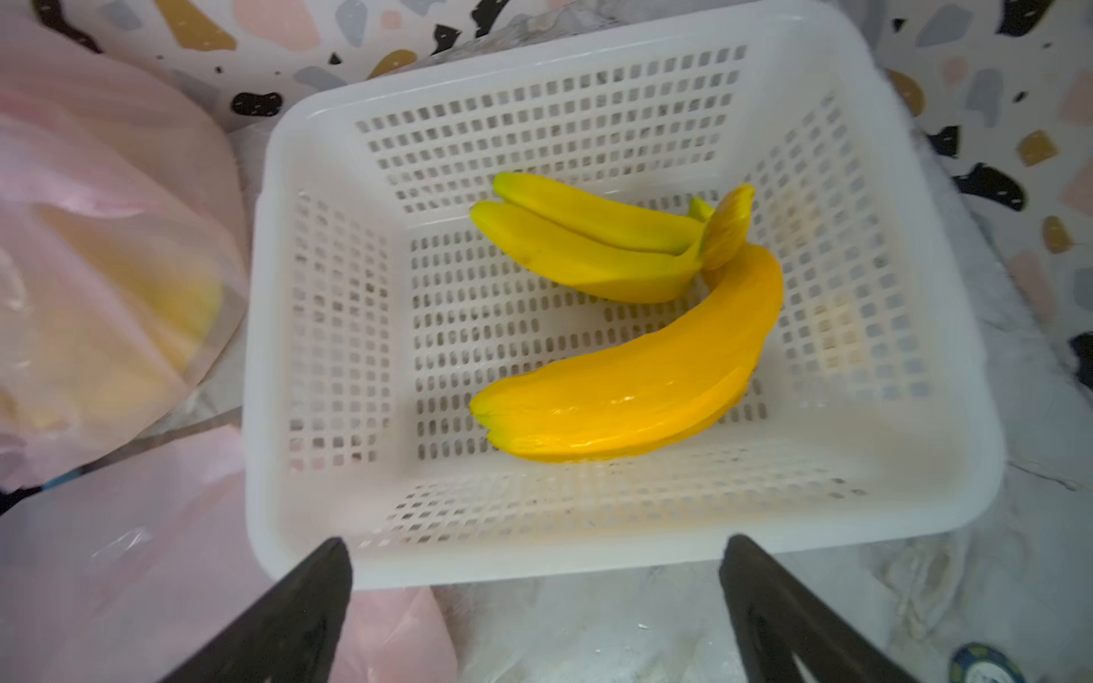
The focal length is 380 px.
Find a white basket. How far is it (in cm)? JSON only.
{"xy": [969, 354], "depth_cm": 16.9}
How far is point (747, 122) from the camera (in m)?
0.25
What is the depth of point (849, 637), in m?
0.06
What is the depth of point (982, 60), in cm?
29.0
